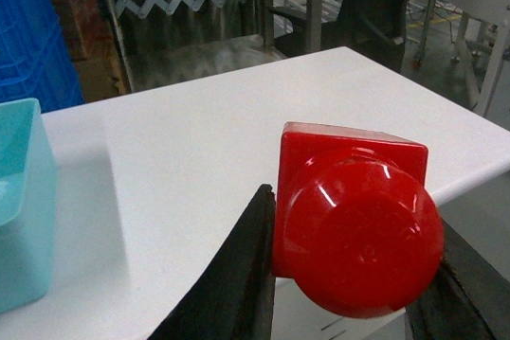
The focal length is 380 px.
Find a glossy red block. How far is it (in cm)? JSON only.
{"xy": [359, 228], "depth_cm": 6.4}
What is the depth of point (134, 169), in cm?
52.9
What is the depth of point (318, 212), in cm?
6.5
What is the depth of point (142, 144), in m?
0.579
